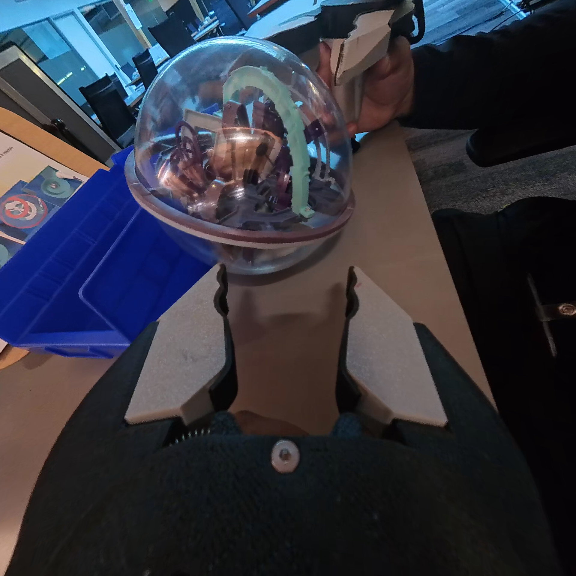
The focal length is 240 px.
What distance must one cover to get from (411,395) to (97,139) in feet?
3.555

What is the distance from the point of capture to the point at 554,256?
261 millimetres

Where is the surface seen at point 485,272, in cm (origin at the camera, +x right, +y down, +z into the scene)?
(24.1, -1.9, 29.5)

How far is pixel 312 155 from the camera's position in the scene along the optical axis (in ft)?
0.466

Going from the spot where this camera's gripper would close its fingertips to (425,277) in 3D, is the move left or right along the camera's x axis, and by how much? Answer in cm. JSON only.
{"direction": "right", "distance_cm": 9.8}

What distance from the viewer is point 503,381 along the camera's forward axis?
0.249 metres

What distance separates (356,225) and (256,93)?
138 millimetres

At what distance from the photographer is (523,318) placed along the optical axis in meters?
0.256

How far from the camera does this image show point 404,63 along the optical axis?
0.232 metres

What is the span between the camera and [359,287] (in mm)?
109

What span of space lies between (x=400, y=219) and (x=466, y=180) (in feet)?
4.301

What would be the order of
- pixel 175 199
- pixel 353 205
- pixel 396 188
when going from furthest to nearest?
pixel 396 188
pixel 353 205
pixel 175 199

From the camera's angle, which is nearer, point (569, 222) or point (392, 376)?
point (392, 376)

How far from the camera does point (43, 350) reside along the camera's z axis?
0.254m

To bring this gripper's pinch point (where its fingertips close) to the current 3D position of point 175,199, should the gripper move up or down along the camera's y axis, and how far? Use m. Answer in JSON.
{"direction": "up", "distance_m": 0.033}

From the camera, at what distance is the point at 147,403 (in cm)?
6.3

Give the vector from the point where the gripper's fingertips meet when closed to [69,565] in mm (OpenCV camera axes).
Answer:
(-34, 58, -115)

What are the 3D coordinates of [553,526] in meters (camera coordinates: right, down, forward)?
(0.203, 0.182, 0.185)

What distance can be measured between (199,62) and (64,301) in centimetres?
31.9

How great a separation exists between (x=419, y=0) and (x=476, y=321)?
2.116m

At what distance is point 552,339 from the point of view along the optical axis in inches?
8.32

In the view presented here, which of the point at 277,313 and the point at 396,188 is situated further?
the point at 396,188

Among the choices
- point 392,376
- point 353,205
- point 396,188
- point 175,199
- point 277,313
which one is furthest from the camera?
point 396,188

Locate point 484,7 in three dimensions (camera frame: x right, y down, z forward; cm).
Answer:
(173.1, -246.3, 212.3)

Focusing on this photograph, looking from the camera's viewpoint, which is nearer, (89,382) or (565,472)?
(565,472)

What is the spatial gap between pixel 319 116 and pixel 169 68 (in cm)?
8.6

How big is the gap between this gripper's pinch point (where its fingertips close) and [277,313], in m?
0.067
